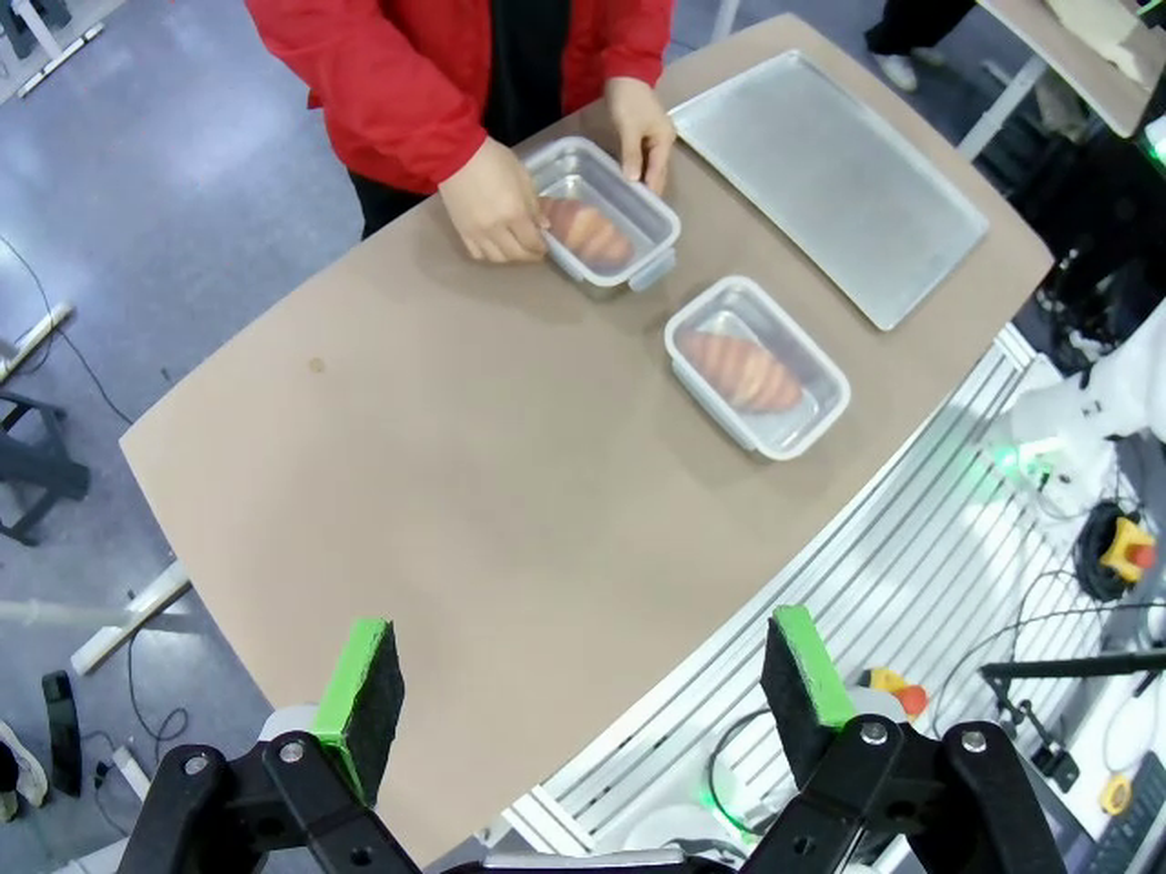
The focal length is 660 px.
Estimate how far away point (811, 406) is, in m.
0.708
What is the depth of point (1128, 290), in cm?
180.9
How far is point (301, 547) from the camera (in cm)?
64.1
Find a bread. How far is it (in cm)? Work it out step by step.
Position in the image: (735, 365)
Opposite edges: (706, 333), (783, 411)
Size in pixels = √((783 - 706)² + (411 - 333)²) = 110 px
Real size ≈ 12.1 cm
Depth = focal length · real size / size in pixels = 660 · 12.1 / 110 = 72.6 cm
